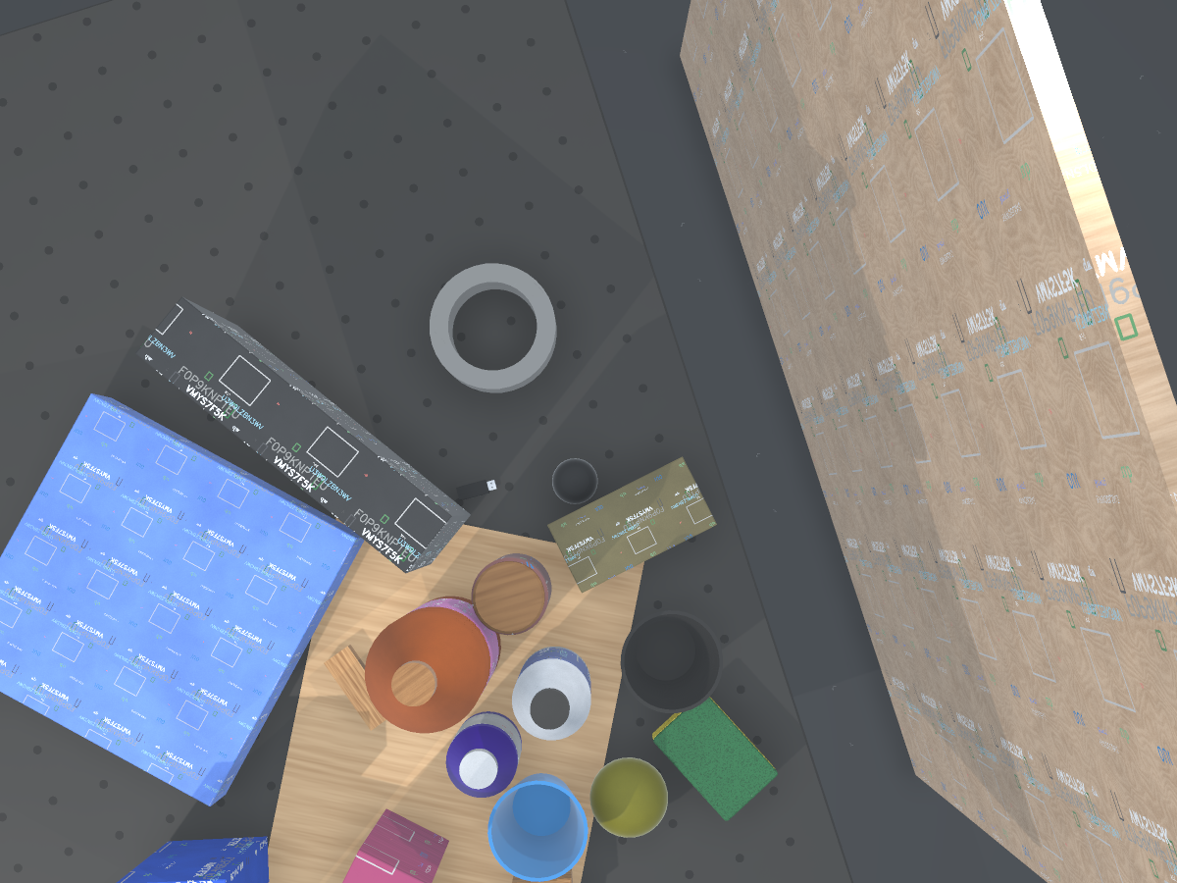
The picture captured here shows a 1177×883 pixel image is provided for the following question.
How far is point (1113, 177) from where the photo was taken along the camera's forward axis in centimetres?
233.8

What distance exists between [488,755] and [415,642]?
170mm

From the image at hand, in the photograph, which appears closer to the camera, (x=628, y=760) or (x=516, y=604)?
(x=516, y=604)

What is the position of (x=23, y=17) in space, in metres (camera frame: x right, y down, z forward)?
(-0.805, -0.604, 2.346)

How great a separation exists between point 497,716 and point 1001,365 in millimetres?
522

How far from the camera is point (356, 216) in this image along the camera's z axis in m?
1.459

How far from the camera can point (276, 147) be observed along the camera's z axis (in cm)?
146.2

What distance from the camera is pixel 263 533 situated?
1.385 m

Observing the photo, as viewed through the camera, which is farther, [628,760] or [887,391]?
[887,391]

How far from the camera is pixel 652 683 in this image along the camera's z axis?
1416 millimetres

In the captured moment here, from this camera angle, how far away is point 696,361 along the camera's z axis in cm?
232.7

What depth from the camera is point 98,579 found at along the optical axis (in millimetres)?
1384

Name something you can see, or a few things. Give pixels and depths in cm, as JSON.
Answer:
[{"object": "box", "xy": [162, 597], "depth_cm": 138.3}]

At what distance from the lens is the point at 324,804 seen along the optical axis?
56.58 inches

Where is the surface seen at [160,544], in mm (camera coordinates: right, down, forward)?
(-360, 86, 1385)

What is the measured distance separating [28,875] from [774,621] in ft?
3.803

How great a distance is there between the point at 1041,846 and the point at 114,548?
0.926m

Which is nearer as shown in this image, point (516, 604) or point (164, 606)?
point (516, 604)
